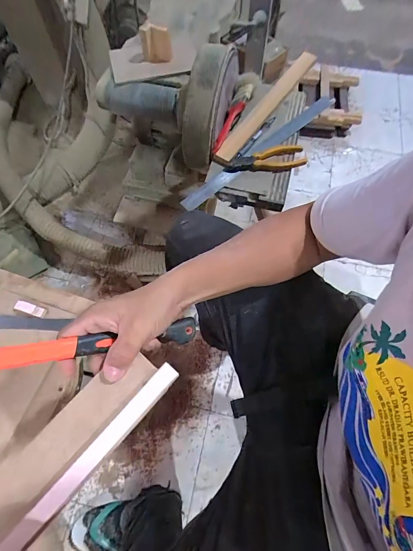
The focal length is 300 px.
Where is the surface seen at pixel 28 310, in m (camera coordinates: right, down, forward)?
(-0.333, 0.065, 0.563)

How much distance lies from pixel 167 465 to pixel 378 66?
6.573 feet

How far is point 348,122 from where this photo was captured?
4.154ft

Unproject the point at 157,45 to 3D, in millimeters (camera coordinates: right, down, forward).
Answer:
(-112, -528, 690)

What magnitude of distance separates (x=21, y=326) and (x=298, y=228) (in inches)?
20.69

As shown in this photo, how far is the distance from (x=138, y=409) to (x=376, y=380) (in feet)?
0.77

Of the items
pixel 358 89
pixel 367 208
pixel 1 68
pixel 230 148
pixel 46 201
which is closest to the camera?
pixel 367 208

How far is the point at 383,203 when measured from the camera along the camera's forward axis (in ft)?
0.99

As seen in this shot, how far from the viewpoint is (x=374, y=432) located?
11.52 inches

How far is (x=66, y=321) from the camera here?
568 millimetres

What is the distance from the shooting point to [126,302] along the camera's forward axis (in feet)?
1.04

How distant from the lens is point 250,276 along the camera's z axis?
1.293ft

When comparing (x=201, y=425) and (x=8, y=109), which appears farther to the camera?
(x=8, y=109)

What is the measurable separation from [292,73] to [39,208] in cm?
87.9

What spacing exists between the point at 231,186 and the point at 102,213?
2.584ft

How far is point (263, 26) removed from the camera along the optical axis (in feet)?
3.15

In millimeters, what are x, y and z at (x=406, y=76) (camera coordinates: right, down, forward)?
(986, -983, 1483)

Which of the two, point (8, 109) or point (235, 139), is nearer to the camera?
point (235, 139)

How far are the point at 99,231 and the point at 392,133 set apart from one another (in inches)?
54.05

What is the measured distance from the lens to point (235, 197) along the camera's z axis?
22.62 inches

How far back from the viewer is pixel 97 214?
3.994 feet

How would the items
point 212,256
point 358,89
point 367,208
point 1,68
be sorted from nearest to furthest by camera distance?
1. point 367,208
2. point 212,256
3. point 358,89
4. point 1,68
